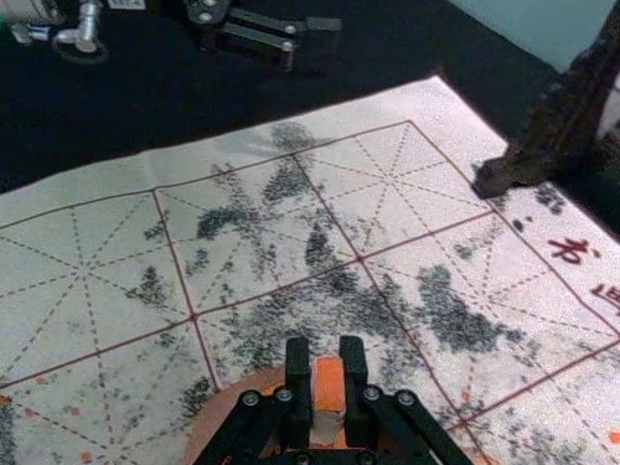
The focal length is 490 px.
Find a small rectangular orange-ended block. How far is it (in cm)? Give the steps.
Pixel: (329, 383)
Opposite edges: (327, 356), (329, 413)
Apparent size = √((329 - 327)² + (413 - 356)²) = 57 px
True size ≈ 1.7 cm
Depth = focal length × true size / apparent size = 490 × 1.7 / 57 = 14.6 cm
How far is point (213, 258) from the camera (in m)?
0.28
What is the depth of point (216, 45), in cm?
24.9
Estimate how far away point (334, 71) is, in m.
0.42
